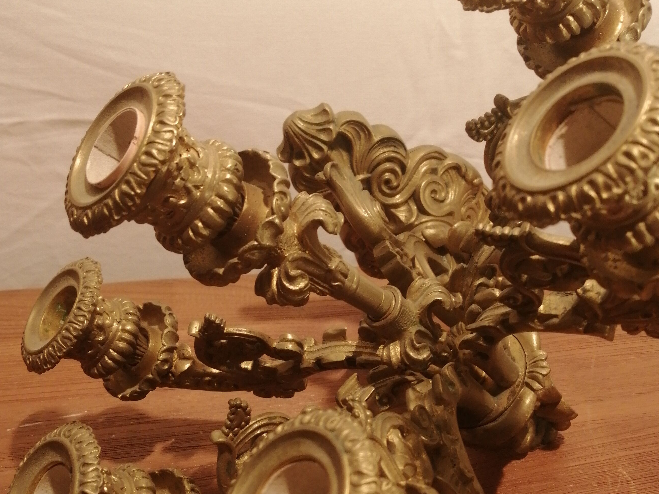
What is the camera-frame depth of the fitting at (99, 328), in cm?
34.5
